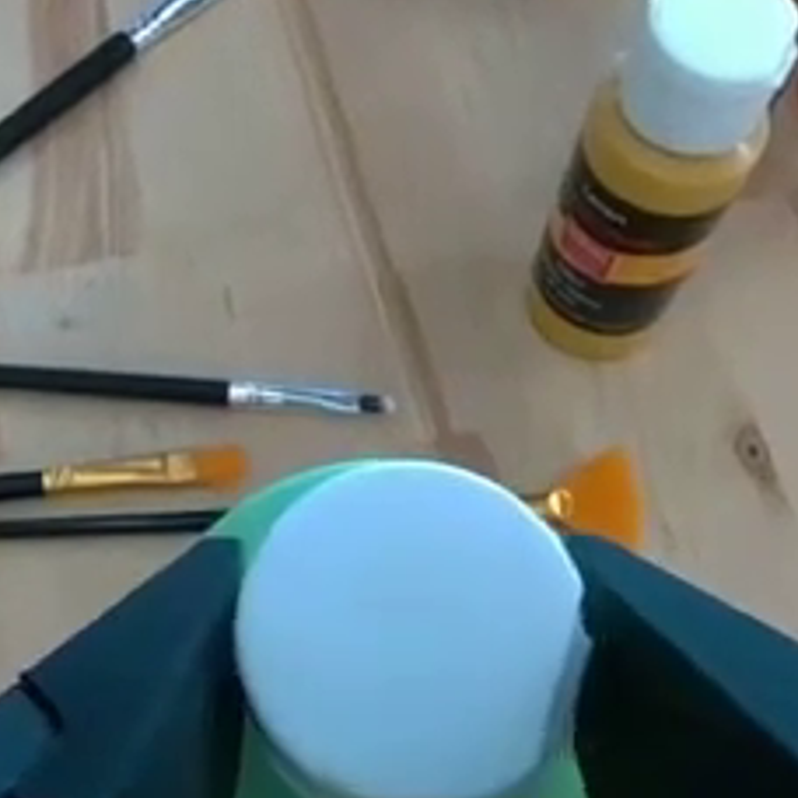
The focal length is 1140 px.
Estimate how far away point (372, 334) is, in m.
0.279
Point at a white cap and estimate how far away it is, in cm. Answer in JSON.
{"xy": [411, 635], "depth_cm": 8.9}
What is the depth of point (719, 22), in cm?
19.3
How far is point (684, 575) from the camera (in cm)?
25.5
